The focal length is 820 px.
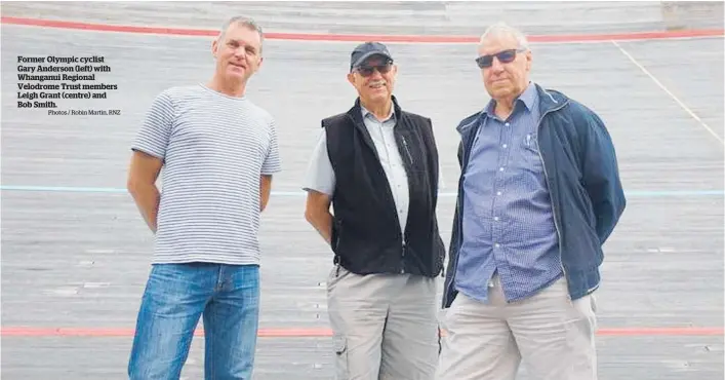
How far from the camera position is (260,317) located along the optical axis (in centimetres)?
525

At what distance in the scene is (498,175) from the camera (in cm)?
280

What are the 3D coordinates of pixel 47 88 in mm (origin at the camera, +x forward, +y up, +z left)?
(10367, 1270, 3957)

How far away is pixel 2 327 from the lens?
16.3ft

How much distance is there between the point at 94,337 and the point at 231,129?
2427 mm

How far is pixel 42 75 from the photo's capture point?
1090 centimetres

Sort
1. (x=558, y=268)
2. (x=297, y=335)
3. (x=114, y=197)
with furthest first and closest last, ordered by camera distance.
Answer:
(x=114, y=197) → (x=297, y=335) → (x=558, y=268)

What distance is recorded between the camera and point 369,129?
10.7ft

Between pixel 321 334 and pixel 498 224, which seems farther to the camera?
pixel 321 334

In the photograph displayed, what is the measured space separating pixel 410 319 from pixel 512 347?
0.46 m

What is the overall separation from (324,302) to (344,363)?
96.5 inches

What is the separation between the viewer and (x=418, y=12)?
591 inches

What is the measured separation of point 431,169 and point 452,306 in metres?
0.63

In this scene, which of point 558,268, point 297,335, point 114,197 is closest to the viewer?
point 558,268

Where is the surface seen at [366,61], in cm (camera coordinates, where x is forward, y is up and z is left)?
(316, 49, -2)

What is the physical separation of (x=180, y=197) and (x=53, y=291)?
9.96 feet

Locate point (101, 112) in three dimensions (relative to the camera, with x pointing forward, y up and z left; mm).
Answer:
(9680, 909, 3069)

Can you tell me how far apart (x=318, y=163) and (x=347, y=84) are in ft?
26.4

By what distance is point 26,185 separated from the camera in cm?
761

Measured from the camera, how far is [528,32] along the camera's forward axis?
14.0 metres

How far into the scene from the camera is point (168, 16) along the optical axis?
14117 millimetres

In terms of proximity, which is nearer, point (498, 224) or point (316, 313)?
point (498, 224)

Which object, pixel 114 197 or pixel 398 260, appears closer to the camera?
pixel 398 260
